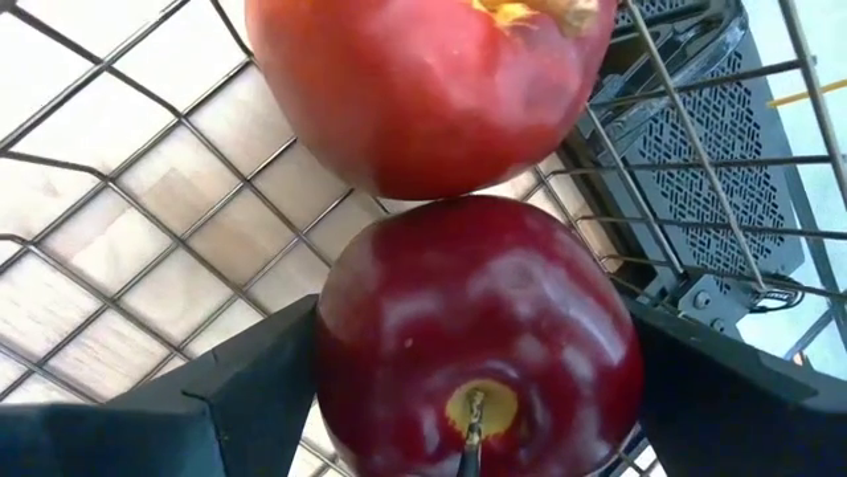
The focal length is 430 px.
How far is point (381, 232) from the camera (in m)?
0.09
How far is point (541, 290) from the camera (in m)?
0.07
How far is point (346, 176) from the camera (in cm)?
9.7
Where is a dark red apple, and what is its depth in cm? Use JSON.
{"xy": [469, 305], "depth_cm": 7.3}
